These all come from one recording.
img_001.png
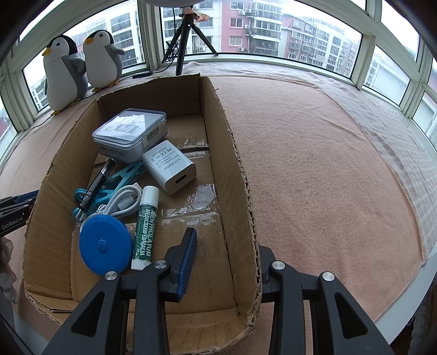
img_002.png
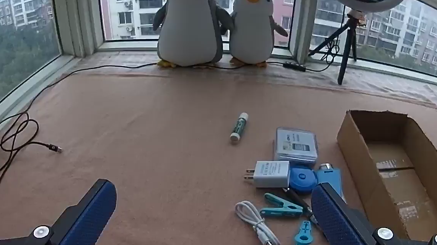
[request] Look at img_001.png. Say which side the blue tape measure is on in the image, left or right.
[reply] left
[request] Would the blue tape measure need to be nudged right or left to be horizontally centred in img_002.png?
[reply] left
